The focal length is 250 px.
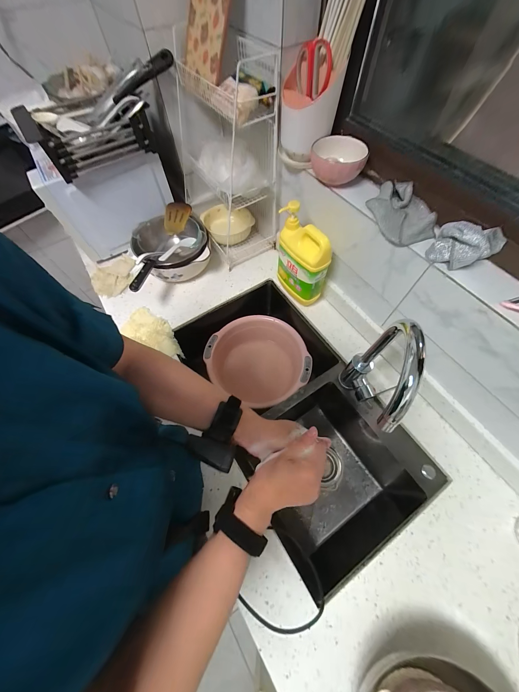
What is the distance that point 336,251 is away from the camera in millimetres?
629

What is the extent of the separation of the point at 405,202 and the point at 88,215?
2.655ft

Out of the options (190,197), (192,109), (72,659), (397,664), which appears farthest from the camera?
(190,197)

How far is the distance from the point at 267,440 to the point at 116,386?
0.215 metres

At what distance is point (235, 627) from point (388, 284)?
56.89 inches

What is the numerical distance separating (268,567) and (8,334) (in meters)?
0.553

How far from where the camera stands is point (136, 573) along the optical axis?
0.228m

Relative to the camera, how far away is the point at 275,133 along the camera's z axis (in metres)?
0.591

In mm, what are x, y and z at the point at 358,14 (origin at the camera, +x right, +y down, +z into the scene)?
(168, -559, 419)

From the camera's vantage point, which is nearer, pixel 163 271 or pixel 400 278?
pixel 400 278

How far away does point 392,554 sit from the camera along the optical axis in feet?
1.556

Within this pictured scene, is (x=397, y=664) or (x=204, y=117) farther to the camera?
(x=204, y=117)

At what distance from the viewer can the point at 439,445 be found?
558 mm

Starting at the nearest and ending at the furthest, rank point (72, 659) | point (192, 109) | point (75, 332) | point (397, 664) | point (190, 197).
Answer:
point (72, 659)
point (75, 332)
point (397, 664)
point (192, 109)
point (190, 197)

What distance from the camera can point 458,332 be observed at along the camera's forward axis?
0.471 meters

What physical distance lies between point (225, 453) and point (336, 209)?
1.871 ft

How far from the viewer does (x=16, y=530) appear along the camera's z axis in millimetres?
158

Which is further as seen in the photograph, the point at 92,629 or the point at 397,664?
the point at 397,664

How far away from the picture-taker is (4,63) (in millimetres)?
701

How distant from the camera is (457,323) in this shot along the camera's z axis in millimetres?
460

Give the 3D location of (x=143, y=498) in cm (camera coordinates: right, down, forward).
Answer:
(-12.5, 16.5, 26.7)

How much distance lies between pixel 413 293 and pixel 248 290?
17.56 inches

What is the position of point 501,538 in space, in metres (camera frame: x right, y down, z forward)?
(0.472, 0.375, 0.483)
